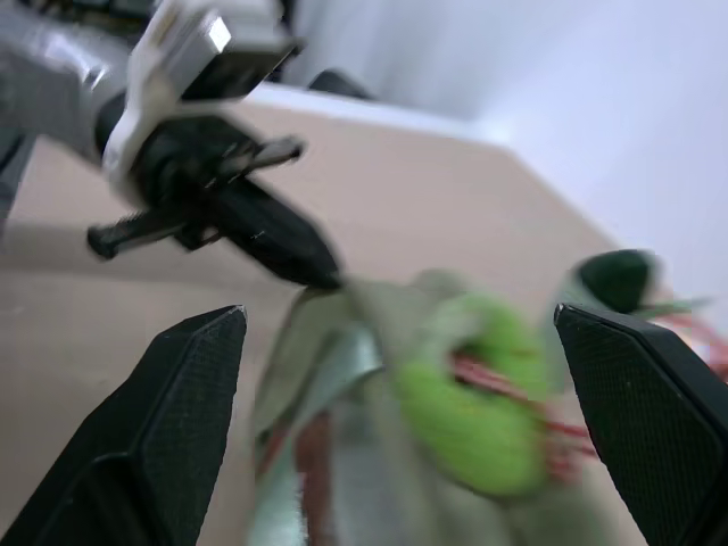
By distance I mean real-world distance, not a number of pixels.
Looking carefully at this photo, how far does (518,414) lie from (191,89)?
16.8 cm

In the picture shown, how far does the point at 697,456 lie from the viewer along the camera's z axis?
6.1 centimetres

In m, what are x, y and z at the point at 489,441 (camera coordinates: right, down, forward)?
(0.037, 0.048, 0.127)

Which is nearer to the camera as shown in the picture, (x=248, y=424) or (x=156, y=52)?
(x=156, y=52)

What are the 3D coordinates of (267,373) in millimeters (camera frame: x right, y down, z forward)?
(-52, 58, 257)

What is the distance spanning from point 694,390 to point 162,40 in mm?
190

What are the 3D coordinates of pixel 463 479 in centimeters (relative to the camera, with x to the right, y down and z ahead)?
(3.0, 5.9, 12.7)

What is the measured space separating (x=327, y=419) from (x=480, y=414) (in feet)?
0.233

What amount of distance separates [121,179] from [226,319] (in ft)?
0.485

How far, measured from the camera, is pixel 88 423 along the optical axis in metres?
0.061

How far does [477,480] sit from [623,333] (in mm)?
69

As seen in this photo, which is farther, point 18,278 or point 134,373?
point 18,278

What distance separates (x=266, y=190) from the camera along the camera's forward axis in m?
0.213

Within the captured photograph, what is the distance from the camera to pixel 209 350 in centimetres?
8.1

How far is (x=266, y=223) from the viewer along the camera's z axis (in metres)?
0.200

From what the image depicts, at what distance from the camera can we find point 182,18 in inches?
6.30

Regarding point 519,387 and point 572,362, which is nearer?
point 572,362

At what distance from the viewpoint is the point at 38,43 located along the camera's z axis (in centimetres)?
21.1

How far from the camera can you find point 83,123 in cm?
21.6

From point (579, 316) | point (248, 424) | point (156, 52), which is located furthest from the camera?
point (248, 424)

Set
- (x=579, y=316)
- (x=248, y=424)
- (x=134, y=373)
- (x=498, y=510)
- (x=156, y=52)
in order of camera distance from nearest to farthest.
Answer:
(x=134, y=373) → (x=579, y=316) → (x=498, y=510) → (x=156, y=52) → (x=248, y=424)

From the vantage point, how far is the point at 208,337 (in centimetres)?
8.1

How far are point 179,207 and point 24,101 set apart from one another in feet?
0.355
